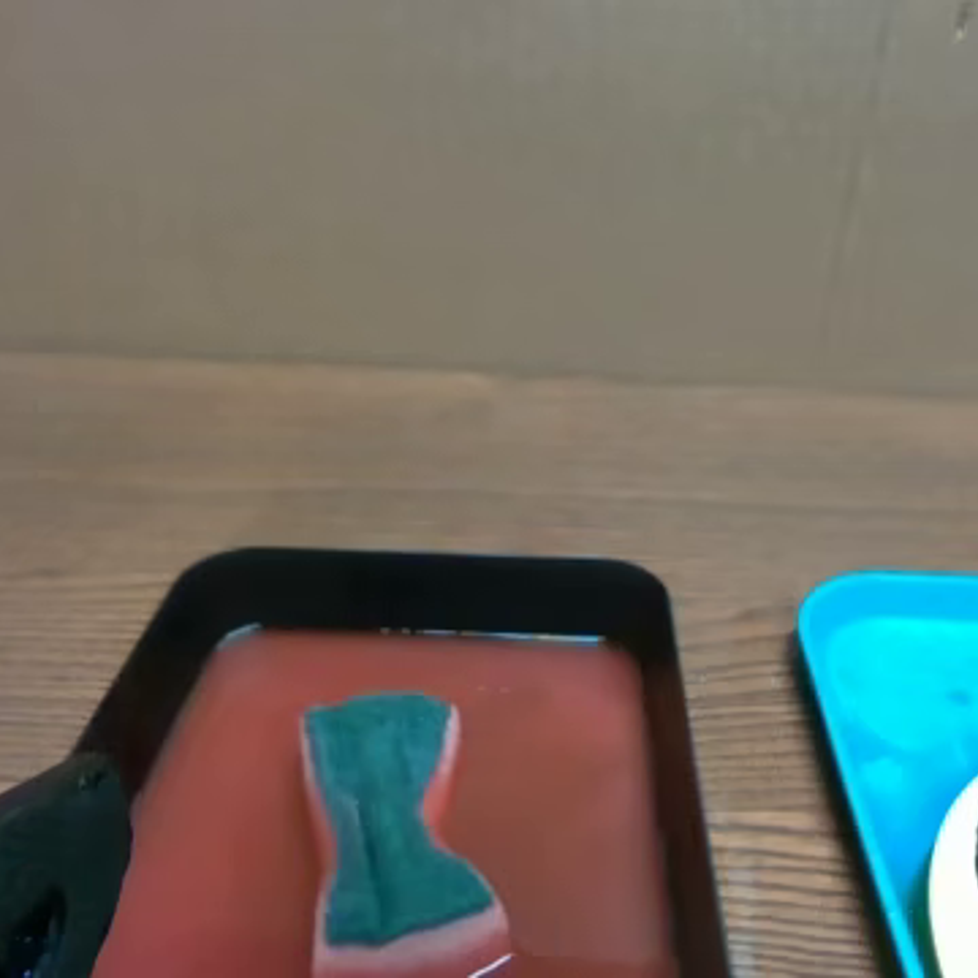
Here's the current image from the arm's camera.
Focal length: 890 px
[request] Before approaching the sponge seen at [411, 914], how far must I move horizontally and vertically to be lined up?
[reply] Left: 1.5 in and down: 5.1 in
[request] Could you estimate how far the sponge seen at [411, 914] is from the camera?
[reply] Approximately 9.1 in
